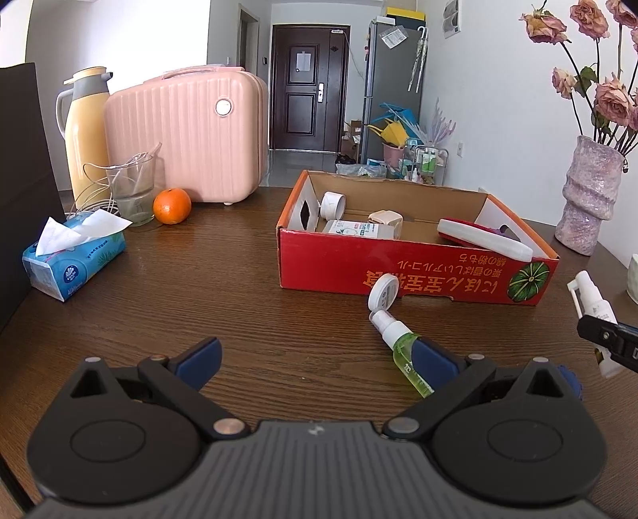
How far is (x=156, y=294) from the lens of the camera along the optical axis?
0.297 metres

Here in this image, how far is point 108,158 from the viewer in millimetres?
480

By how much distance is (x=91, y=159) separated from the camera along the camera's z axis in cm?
45.9

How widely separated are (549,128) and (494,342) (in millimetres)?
1031

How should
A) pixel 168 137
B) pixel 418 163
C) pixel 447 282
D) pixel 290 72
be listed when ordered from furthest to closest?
pixel 290 72 > pixel 418 163 > pixel 168 137 > pixel 447 282

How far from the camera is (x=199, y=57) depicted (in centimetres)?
203.4

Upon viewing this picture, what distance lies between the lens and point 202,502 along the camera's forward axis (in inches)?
1.39

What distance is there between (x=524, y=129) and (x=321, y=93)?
384.6 cm

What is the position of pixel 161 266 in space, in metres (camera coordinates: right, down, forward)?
(-0.198, 0.000, 0.342)

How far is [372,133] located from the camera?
2.748 m

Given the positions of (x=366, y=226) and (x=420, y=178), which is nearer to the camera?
(x=366, y=226)

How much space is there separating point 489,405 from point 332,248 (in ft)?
0.758

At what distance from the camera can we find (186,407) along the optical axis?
64mm

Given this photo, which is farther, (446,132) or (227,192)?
(446,132)

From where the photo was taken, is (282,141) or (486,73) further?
(282,141)

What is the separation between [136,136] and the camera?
0.424m

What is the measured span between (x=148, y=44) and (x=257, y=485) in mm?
3281

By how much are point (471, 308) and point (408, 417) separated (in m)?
0.285

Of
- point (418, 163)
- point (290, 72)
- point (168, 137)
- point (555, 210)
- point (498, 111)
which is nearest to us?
point (168, 137)

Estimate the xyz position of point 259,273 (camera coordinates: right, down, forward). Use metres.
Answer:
(-0.067, 0.008, 0.343)

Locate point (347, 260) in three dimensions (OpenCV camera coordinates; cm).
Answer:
(3.0, -0.6, 29.1)

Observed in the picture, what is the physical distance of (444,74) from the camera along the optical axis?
6.022 ft

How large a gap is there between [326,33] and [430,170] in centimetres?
340.9
